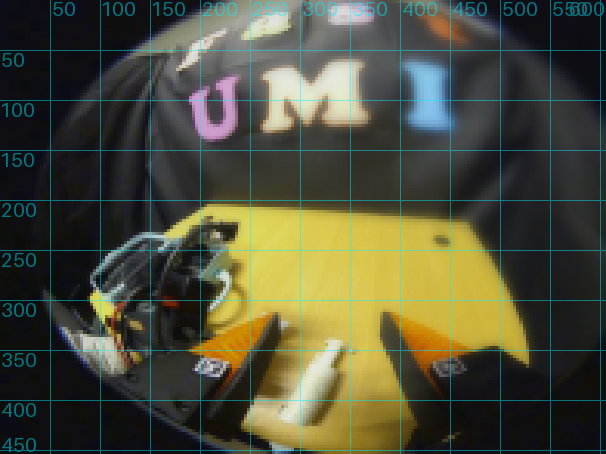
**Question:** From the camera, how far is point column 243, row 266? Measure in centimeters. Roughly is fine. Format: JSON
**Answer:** {"estimate_cm": 51}

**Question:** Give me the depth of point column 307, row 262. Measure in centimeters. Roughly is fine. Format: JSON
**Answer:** {"estimate_cm": 50}

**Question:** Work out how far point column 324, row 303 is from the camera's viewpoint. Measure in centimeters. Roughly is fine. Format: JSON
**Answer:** {"estimate_cm": 37}

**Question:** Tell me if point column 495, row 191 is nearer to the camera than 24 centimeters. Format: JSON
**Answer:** {"estimate": false}

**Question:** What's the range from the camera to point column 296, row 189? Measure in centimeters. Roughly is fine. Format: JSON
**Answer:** {"estimate_cm": 76}

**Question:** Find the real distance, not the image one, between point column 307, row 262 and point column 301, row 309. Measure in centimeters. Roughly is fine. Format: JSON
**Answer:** {"estimate_cm": 16}

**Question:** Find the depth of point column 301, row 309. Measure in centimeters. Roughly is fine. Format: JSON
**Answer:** {"estimate_cm": 36}

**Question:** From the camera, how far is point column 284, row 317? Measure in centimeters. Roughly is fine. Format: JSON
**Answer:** {"estimate_cm": 35}

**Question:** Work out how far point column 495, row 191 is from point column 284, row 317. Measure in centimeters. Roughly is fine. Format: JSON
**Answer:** {"estimate_cm": 81}

